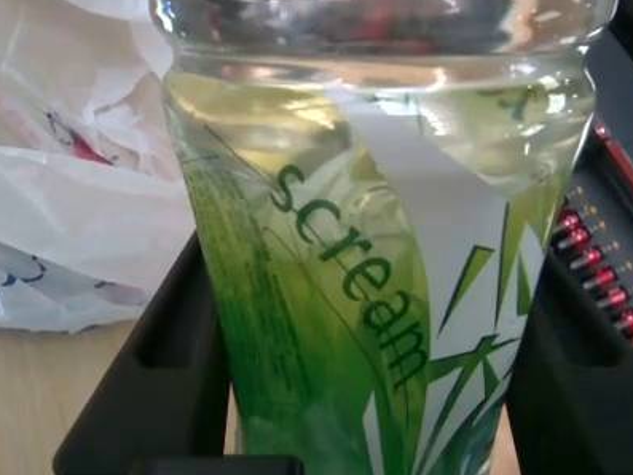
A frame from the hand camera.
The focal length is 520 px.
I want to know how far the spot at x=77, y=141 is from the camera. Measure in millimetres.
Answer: 274mm
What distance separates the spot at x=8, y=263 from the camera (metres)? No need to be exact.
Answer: 0.15m
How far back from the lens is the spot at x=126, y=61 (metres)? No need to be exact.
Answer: 0.34m
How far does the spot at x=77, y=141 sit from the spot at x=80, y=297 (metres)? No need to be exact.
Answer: 0.14m
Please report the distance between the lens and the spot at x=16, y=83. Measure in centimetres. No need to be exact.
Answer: 25cm
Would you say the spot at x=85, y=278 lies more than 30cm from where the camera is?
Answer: No
